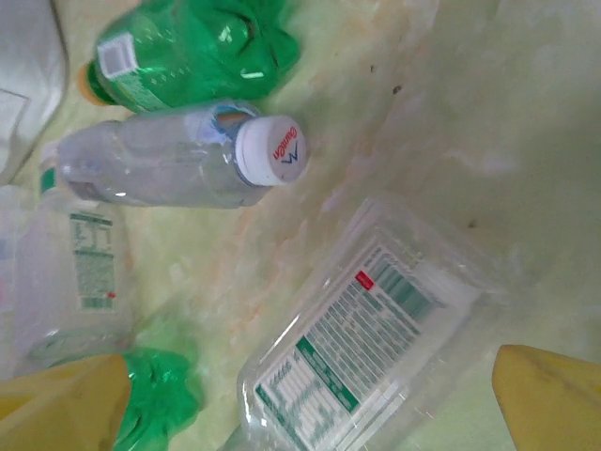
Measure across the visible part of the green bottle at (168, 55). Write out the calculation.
True size ≈ 11.5 cm
Endpoints: (95, 55), (299, 55)
Apparent size = 299 - 95 = 204 px
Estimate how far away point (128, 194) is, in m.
0.209
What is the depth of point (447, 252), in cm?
15.2
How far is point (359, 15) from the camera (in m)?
0.184
